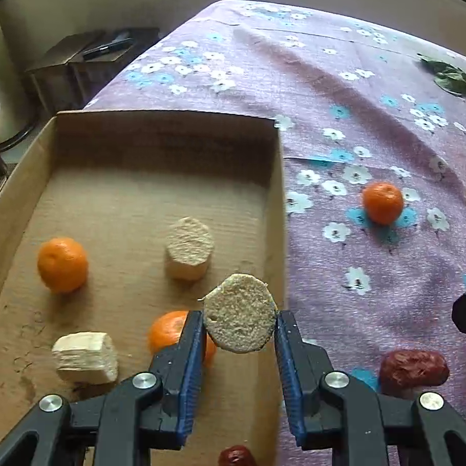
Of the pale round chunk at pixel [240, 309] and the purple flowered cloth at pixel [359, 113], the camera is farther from the purple flowered cloth.
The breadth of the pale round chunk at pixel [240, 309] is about 2.7 centimeters.
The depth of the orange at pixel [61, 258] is 17.1 centimeters.
